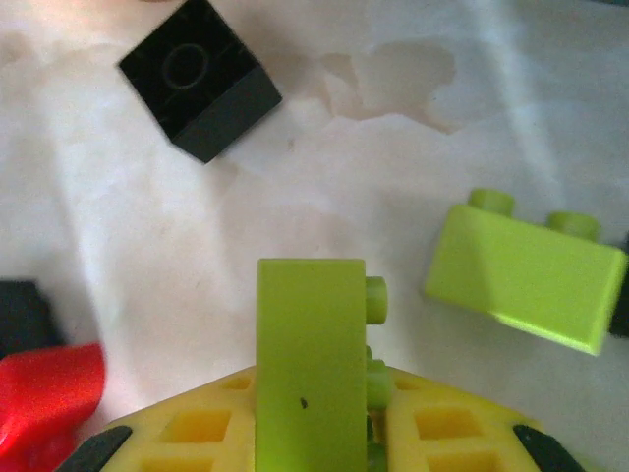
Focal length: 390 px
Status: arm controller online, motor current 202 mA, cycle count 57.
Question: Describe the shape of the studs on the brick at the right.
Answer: The studs are short, round cylinders.

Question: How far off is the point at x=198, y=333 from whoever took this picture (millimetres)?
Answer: 119 millimetres

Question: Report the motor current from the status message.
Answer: 202 mA

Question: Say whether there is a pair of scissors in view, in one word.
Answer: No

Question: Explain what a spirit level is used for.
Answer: A spirit level is used to check whether a surface is perfectly horizontal or vertical.

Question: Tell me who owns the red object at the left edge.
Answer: Can't tell from a photo.

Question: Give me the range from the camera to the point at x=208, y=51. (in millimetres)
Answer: 103 millimetres

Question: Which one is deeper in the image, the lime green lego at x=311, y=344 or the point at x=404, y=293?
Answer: the point at x=404, y=293

